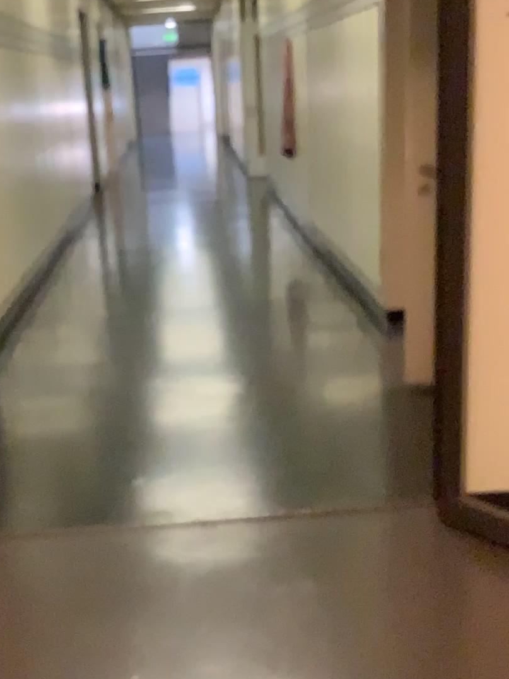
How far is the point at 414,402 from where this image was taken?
4584 mm

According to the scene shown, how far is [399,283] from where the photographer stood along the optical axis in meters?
4.74

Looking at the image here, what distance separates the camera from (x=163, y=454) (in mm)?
4124

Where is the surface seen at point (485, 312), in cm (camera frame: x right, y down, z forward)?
(72, -8, 327)

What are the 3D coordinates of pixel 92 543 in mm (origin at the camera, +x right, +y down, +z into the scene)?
(-545, 688, 3379)

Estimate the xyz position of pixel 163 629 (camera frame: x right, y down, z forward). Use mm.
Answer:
(-256, 815, 2822)

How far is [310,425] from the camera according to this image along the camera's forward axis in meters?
4.37

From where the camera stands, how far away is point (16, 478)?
3.95 m

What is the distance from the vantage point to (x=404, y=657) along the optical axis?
8.61ft

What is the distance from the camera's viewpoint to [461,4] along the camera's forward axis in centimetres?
304

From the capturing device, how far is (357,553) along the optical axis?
3239mm

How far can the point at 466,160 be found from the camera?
124 inches
